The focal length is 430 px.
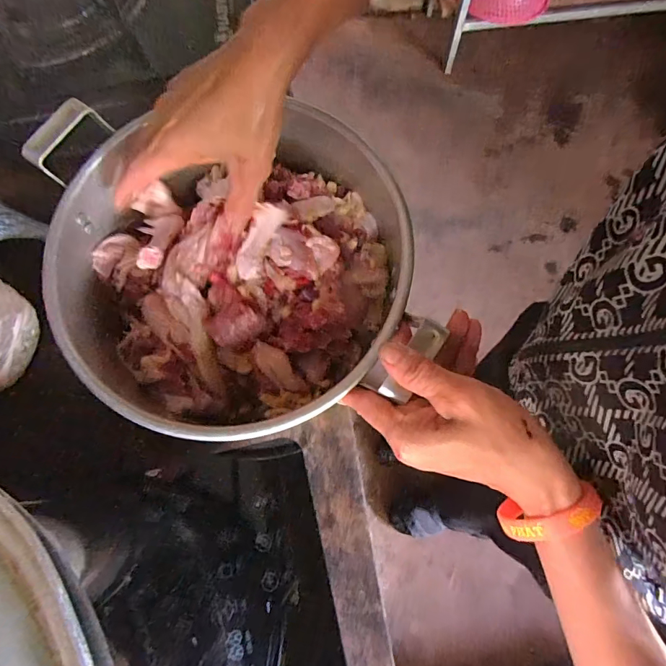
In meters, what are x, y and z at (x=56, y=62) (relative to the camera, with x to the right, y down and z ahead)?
(-0.279, -0.272, 0.431)

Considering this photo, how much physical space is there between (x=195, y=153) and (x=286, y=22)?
9.8 centimetres

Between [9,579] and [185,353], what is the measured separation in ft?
0.705

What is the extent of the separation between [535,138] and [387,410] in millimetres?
1785

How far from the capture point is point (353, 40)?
157.8 cm

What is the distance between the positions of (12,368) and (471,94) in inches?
77.41

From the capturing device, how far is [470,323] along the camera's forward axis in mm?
294

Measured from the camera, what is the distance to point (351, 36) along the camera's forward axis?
1.562 meters

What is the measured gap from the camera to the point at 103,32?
0.435 metres

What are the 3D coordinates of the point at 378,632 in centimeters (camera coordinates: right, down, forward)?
(3.5, 23.4, 33.5)

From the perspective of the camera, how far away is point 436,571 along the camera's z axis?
3.680ft

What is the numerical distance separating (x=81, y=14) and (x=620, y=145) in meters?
1.795

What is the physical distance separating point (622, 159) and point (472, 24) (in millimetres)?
755

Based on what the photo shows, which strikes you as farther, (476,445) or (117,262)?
(117,262)

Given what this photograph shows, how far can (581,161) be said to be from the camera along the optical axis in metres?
1.666

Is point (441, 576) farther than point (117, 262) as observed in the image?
Yes

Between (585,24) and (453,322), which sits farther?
(585,24)

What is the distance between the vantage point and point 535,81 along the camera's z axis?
69.97 inches

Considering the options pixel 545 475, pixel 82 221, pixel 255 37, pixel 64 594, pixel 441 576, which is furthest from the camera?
pixel 441 576

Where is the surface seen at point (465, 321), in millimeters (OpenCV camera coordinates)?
(91, -8, 294)

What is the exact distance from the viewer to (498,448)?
230mm

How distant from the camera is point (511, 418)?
0.768 feet

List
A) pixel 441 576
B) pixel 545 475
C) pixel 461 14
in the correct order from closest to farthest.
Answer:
pixel 545 475 < pixel 441 576 < pixel 461 14
